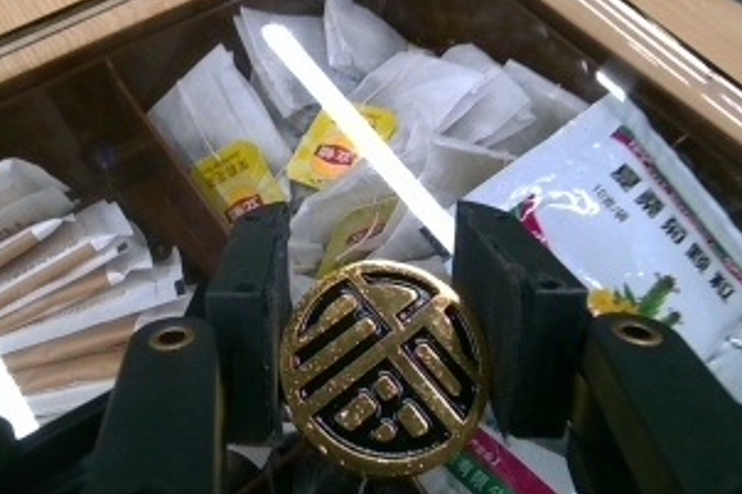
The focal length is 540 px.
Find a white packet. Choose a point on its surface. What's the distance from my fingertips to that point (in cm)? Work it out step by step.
Where the fingertips would meet: at (370, 237), depth ≈ 11.2 cm
White packet: at (613, 202), depth ≈ 14.1 cm
Ahead = object depth − fingertip depth = 14.1 − 11.2 = 2.9 cm
Right of the fingertips ≈ 6.7 cm
Down from the fingertips ≈ -0.7 cm
Total distance = √(ahead² + right² + down²) = √(2.9² + 6.7² + (-0.7)²) = 7.3 cm
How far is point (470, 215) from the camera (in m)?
0.097
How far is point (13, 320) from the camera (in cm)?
14.0
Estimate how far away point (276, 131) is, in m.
0.171
